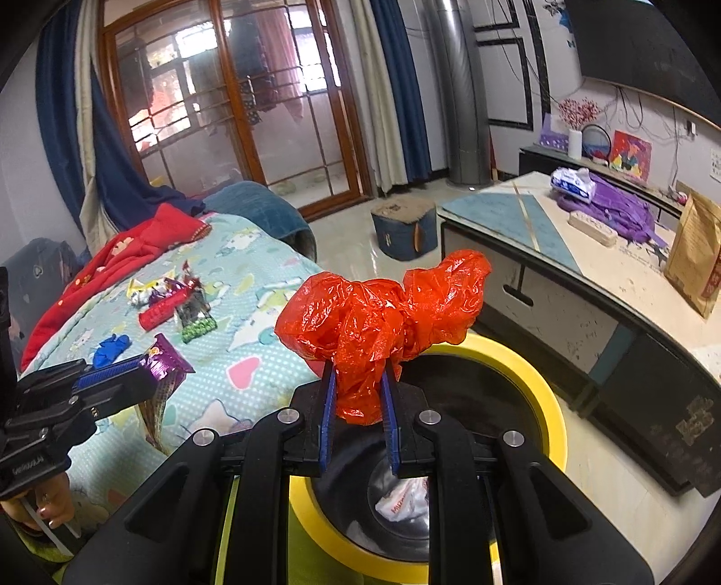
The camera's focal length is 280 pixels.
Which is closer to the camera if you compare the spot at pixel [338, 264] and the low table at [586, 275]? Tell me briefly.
That would be the low table at [586, 275].

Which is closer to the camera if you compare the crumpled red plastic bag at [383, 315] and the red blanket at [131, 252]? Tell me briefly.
That would be the crumpled red plastic bag.

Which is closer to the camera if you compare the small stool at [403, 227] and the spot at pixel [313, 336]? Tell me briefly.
That would be the spot at pixel [313, 336].

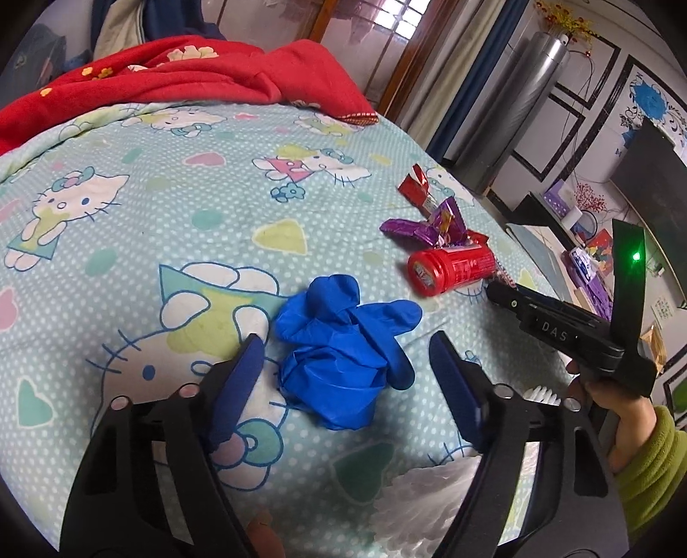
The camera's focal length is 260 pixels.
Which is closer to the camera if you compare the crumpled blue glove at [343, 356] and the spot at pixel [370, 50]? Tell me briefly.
That would be the crumpled blue glove at [343, 356].

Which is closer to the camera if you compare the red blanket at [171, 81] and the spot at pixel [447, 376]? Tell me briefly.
That would be the spot at pixel [447, 376].

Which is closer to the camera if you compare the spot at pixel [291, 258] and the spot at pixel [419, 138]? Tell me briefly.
That would be the spot at pixel [291, 258].

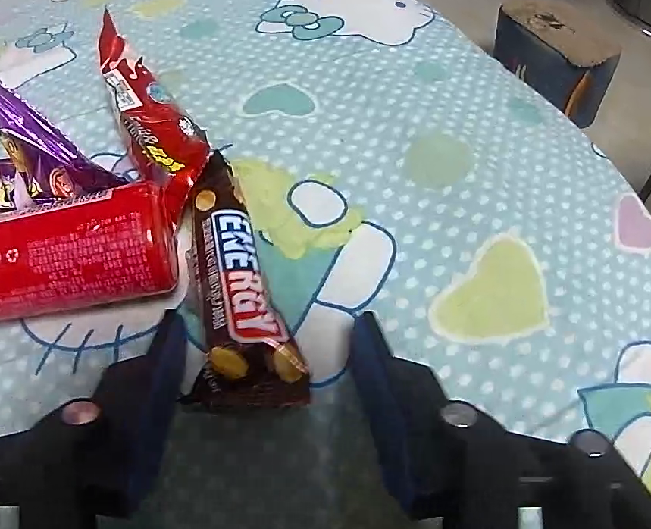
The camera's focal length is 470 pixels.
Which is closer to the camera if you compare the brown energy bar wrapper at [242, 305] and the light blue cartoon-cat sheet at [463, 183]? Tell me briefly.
That would be the brown energy bar wrapper.

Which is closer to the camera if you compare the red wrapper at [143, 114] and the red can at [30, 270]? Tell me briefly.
That would be the red can.

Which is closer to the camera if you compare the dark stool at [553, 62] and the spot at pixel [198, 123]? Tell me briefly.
That would be the spot at pixel [198, 123].

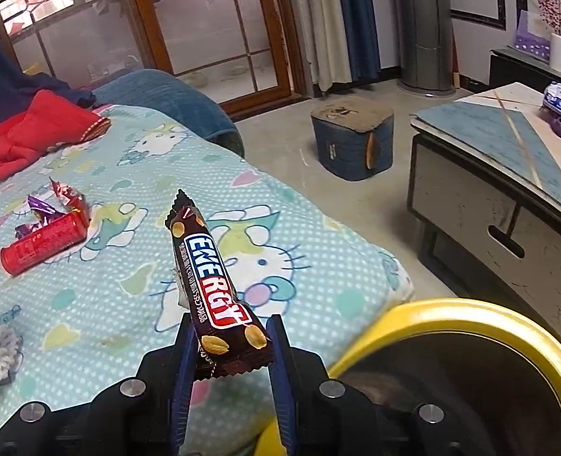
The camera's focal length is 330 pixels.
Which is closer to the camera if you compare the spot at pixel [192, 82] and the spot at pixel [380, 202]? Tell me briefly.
That would be the spot at pixel [380, 202].

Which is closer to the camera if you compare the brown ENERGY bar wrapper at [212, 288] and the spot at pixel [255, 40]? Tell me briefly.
That would be the brown ENERGY bar wrapper at [212, 288].

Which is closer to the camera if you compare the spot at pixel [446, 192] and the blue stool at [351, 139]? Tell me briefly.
That would be the spot at pixel [446, 192].

